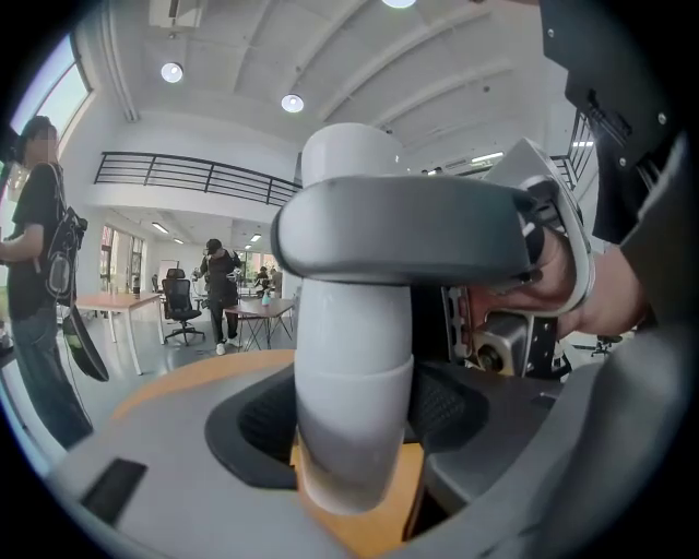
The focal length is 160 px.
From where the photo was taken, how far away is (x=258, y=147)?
4.67 metres

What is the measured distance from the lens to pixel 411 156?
7.33 meters

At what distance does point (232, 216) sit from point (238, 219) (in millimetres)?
274

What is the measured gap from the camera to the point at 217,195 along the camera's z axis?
401.1 cm

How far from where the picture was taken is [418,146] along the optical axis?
21.584ft

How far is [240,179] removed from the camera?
176.47 inches

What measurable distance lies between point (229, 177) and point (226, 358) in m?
5.92

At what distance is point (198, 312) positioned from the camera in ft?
9.06

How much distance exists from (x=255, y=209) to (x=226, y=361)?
17.571 feet

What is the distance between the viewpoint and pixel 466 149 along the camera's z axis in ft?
19.15

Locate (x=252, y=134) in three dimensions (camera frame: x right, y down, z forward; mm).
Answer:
(-3508, -5166, 4417)

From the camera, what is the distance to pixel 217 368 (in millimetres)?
746

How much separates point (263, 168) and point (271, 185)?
2.530ft

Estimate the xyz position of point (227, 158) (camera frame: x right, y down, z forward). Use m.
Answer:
(-4.043, -3.906, 4.073)

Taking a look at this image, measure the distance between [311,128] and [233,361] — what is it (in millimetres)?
8358

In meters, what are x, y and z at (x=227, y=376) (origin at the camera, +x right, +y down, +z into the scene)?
(-0.672, 0.564, 0.708)

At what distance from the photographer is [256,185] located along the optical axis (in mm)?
4847
